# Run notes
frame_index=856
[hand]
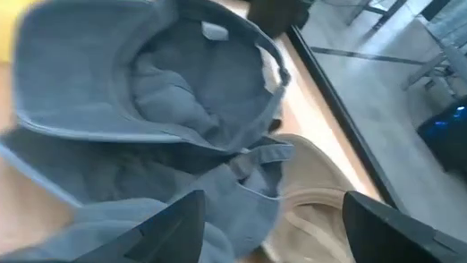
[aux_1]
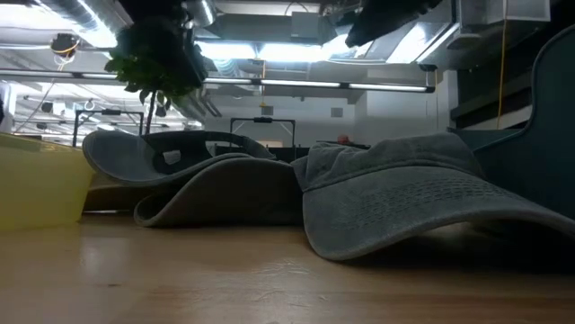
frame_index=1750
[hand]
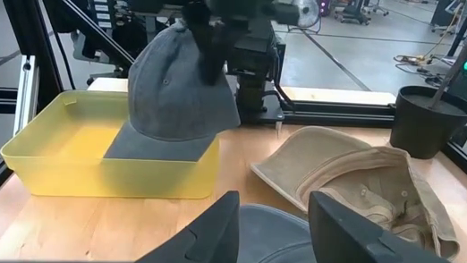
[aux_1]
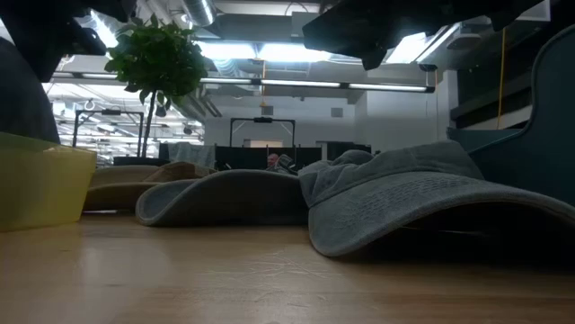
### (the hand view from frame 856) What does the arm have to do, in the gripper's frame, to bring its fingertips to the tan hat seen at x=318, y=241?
right: 3.2 inches; down: 6.6 inches; forward: 8.1 inches

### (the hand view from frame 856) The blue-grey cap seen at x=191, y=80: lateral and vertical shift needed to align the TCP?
left: 3.2 inches; up: 0.7 inches

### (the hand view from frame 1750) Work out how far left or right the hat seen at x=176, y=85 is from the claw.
left: 3.5 inches

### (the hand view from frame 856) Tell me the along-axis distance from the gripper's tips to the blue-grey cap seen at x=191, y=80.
11.8 inches

